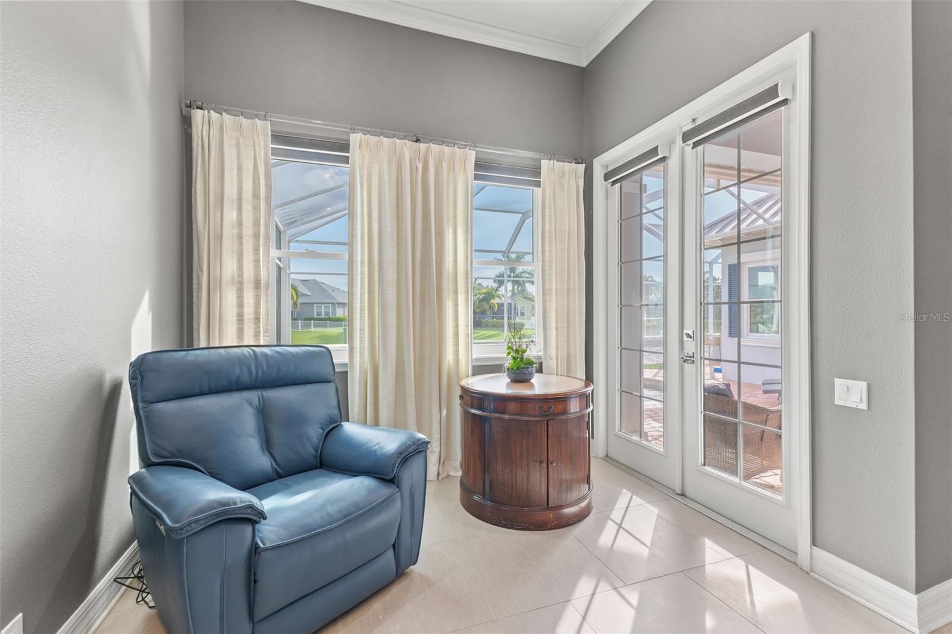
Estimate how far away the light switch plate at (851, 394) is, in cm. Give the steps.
Edges: (834, 395), (868, 395)
True span ≈ 13.3 cm
Span in pixels = 868 - 834 = 34 px
Focal length ≈ 450 px
Depth = focal length × true span / span in pixels = 450 × 13.3 / 34 = 176.0 cm
